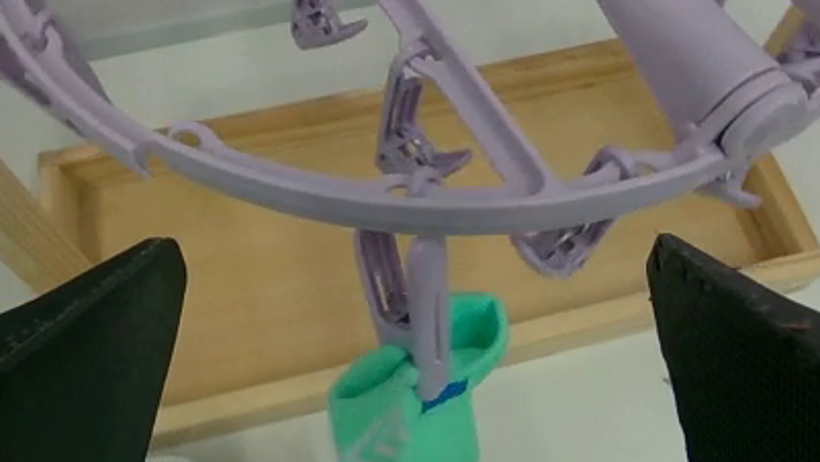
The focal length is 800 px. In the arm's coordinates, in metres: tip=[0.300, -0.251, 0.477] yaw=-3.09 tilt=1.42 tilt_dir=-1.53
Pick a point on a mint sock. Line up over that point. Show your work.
Mint sock: at (407, 450)
Going straight down, the gripper lands at: (401, 392)
Offset right in the picture ≈ 0.002 m
Offset up in the picture ≈ -0.012 m
Picture right, in the arm's axes = (cos(yaw), sin(yaw)) = (cos(-3.09), sin(-3.09)) = (-0.999, -0.052)
Picture up, in the arm's axes = (-sin(yaw), cos(yaw)) = (0.052, -0.999)
Move = offset right × picture right + offset up × picture up = 0.002 × (-0.999, -0.052) + (-0.012) × (0.052, -0.999) = (-0.003, 0.012) m
Goal = tip + move = (0.300, -0.251) + (-0.003, 0.012) = (0.297, -0.239) m
Distance to move = √((-0.003)² + 0.012²) = 0.012 m
Lined up to begin with (within 0.02 m)? 0.012 < 0.02, so yes
